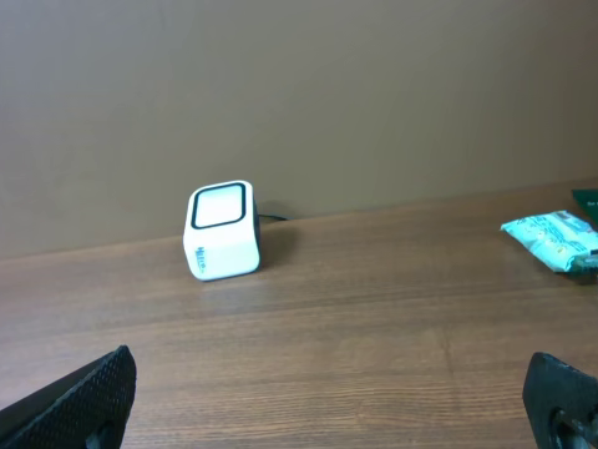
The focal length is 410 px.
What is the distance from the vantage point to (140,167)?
2.078 ft

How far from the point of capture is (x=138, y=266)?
609mm

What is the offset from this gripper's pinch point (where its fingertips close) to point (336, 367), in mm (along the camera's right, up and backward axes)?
(26, -89, -254)

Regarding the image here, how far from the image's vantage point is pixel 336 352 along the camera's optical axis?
36.4cm

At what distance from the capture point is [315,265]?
0.509 metres

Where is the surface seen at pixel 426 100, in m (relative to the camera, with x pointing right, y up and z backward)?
(0.176, 0.170, -0.540)

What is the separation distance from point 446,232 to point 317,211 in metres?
0.206

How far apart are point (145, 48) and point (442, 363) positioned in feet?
1.728

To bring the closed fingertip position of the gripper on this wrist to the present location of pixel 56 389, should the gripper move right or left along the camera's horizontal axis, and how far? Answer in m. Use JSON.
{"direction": "left", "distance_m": 0.050}

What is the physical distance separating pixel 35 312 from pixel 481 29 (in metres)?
0.677

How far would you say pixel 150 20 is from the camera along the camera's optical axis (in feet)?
1.753

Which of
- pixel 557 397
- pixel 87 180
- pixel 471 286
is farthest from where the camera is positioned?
pixel 87 180

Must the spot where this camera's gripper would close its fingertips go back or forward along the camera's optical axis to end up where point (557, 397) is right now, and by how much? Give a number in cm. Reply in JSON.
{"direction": "back", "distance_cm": 1.7}

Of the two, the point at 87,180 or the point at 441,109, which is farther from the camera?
the point at 87,180

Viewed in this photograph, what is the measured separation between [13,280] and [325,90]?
0.557m

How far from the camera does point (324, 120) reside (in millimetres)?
569

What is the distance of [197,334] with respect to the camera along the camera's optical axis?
1.413 ft

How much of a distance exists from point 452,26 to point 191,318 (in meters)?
0.476

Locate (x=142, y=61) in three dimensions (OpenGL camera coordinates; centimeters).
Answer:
(-21.0, 22.0, -56.0)

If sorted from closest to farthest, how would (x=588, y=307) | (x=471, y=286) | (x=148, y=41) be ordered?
1. (x=588, y=307)
2. (x=471, y=286)
3. (x=148, y=41)

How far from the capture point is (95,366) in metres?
0.085

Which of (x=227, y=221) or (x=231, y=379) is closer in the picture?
(x=231, y=379)

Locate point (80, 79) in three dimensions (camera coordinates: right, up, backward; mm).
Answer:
(-302, 202, -581)

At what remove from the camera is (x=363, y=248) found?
0.521 meters

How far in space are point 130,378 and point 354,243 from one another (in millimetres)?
454

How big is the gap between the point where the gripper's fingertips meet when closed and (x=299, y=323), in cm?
32.4
